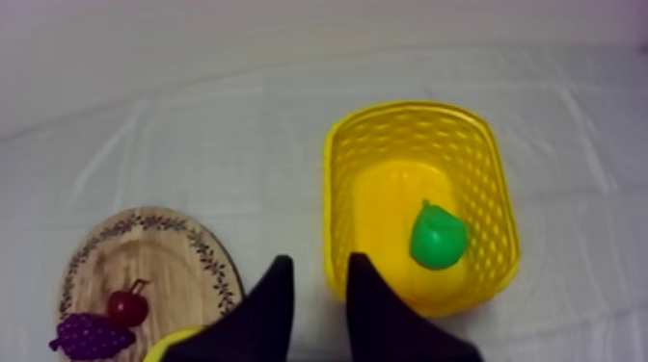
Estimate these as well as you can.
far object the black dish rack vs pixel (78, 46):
Not in view
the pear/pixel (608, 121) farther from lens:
Pixel (608, 121)
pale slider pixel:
No pale slider in view
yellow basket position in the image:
(486, 168)
